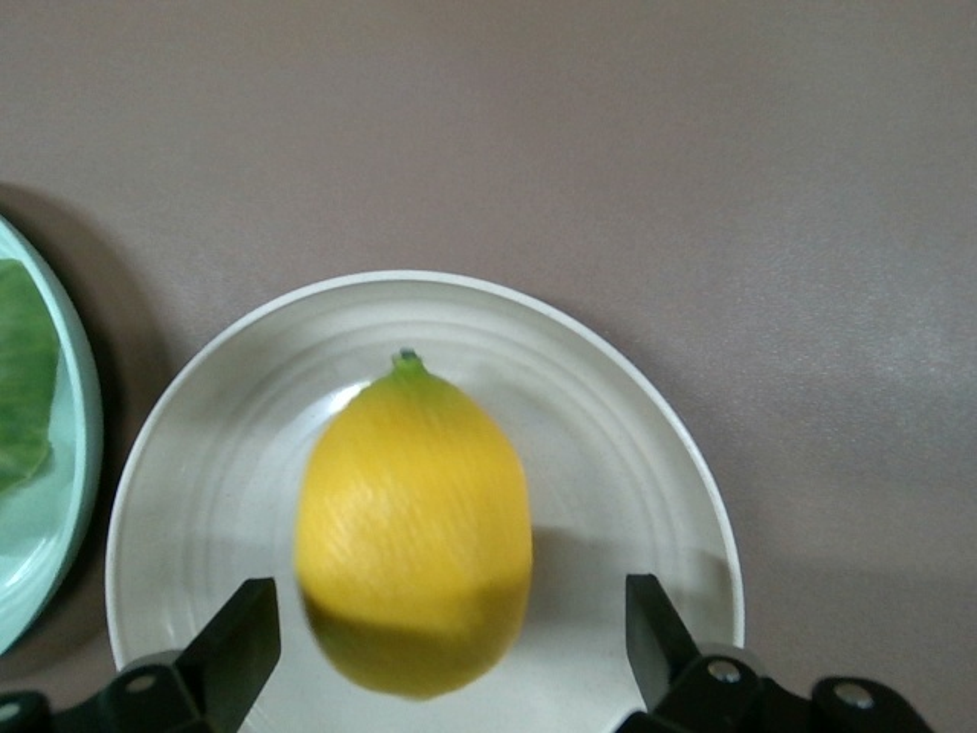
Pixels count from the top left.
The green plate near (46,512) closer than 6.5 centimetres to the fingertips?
no
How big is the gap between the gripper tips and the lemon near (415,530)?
roughly 4 centimetres
